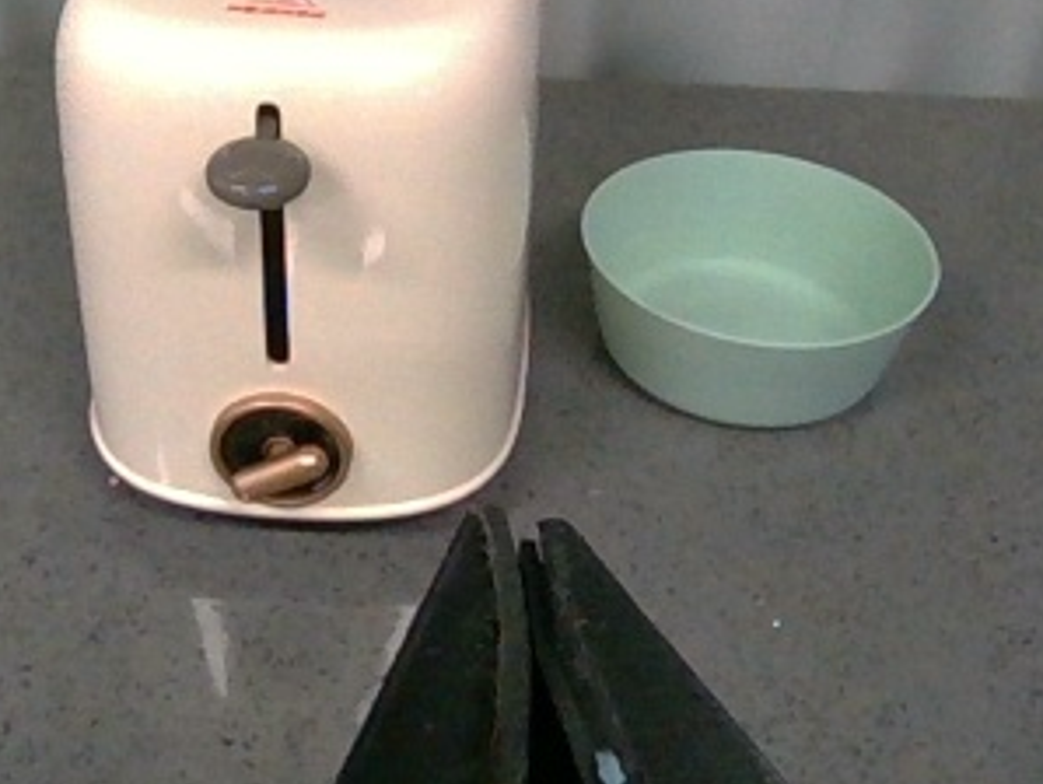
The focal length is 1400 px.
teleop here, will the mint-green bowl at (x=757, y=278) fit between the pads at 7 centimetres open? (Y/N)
N
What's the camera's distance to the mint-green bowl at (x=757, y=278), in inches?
21.0 inches
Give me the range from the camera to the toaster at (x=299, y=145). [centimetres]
33.6 centimetres
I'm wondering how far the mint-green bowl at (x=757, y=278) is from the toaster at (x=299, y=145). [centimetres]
25.9 centimetres
